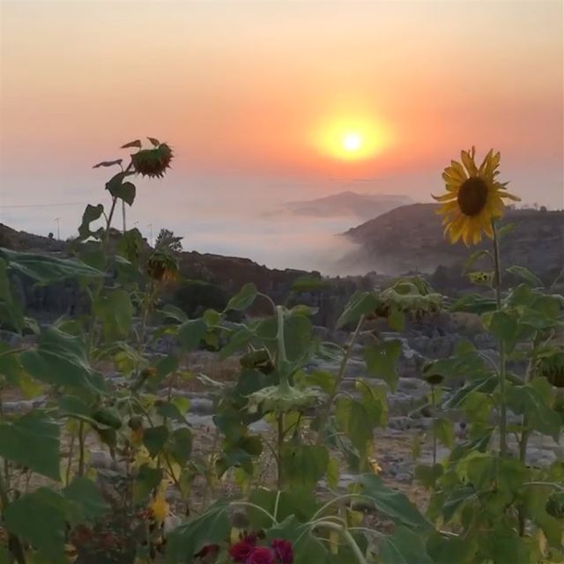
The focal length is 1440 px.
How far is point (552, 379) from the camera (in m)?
3.21
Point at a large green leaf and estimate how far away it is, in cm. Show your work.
Location: (61, 361)
Opposite edges: (29, 349), (103, 382)
Size in the image = √((103 - 29)² + (382 - 349)²) = 81 px
True size ≈ 15.3 cm
Distance = focal length · true size / size in the image = 1440 · 15.3 / 81 = 272.0 cm
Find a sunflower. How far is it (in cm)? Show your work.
Location: (472, 197)
Opposite edges: (464, 242), (490, 150)
Size in the image = √((490 - 464)² + (242 - 150)²) = 96 px
True size ≈ 23.1 cm
Distance = focal length · true size / size in the image = 1440 · 23.1 / 96 = 346.5 cm
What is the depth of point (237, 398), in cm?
321.5
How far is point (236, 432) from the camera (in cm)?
323.4
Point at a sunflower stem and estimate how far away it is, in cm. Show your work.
Location: (502, 344)
Opposite edges: (493, 220), (504, 455)
Size in the image = √((504 - 493)² + (455 - 220)²) = 235 px
True size ≈ 52.4 cm
Distance = focal length · true size / size in the image = 1440 · 52.4 / 235 = 321.1 cm
